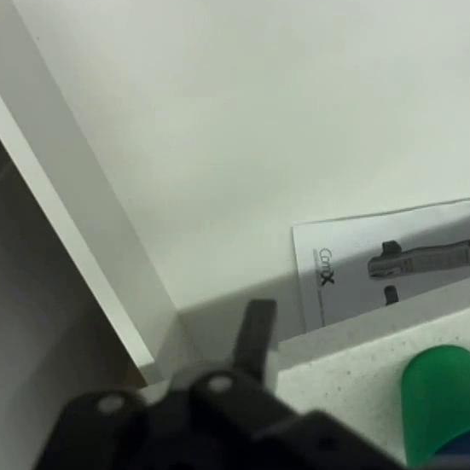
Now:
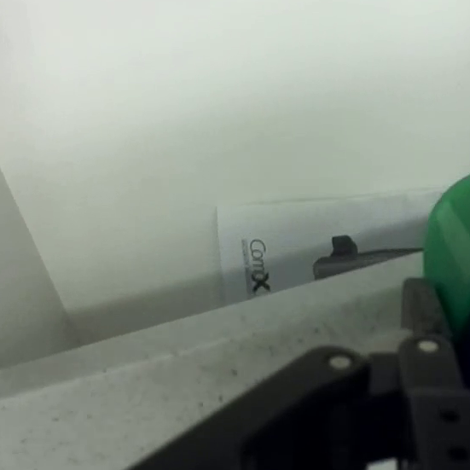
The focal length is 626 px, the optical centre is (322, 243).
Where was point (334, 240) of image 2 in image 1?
[384, 245]
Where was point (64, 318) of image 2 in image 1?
[176, 313]
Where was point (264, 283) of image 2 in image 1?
[330, 279]
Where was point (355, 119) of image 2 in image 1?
[398, 153]
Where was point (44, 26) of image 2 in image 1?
[155, 100]
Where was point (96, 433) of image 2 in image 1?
hidden
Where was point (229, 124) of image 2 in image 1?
[300, 163]
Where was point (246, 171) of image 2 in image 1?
[315, 197]
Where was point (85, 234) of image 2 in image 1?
[190, 251]
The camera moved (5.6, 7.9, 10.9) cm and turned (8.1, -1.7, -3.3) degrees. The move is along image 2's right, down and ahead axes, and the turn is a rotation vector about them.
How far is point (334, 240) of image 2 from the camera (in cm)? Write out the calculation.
Match in image 1: (384, 245)
Lens distortion: small
With the camera's turn undone = (384, 245) rotated by (-8.1, 1.7, 3.3) degrees = (401, 338)
Parallax in y = 338 − 240 = 98 px
Pixels from centre = 338 − 243 = 95 px
Depth = (focal length × move down − pixels from centre × move ahead) ÷ parallax = (626 × 7.9 − 95 × 10.9) ÷ 98 = (4945.4 − 1035.5) ÷ 98 = 3909.9 ÷ 98 = 39.9 cm
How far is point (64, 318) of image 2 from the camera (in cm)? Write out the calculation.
Match in image 1: (176, 313)
Lens distortion: small
With the camera's turn undone = (176, 313) rotated by (-8.1, 1.7, 3.3) degrees = (186, 396)
Parallax in x = 186 − 64 = 122 px
Pixels from centre = 186 − 322 = -136 px
Depth = (focal length × move right − pixels from centre × move ahead) ÷ parallax = (626 × 5.6 − (-136) × 10.9) ÷ 122 = (3505.6 − (-1482.4)) ÷ 122 = 4988 ÷ 122 = 40.9 cm
